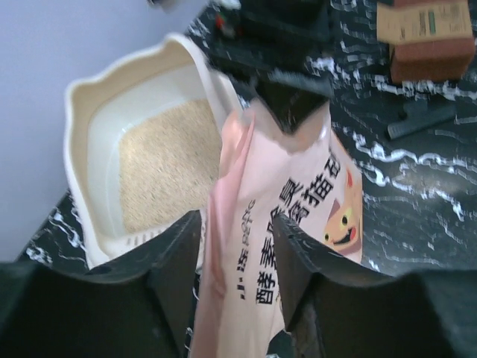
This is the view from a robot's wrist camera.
- Relative to the gripper, how far over to the left or right is the bag located at column 302, row 175 (centimeters)? A rough figure will do.
= 5 to the right
- How far forward of the tool tip is the bag located at column 302, row 175, along the tool axis (centimeters)? A rough figure will do. Digits only.
= 8
